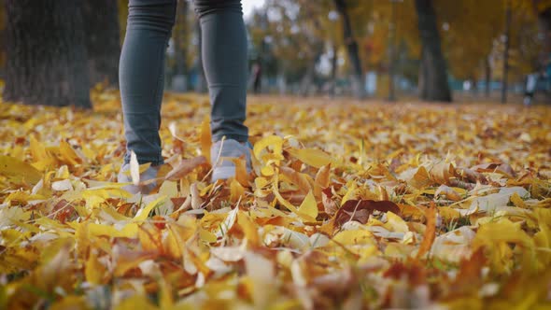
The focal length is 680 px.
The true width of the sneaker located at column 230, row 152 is 0.09 meters.
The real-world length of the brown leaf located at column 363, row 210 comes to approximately 0.10 meters.
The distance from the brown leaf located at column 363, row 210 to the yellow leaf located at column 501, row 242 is 0.25 meters.
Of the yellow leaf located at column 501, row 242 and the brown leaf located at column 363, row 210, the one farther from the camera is the brown leaf.
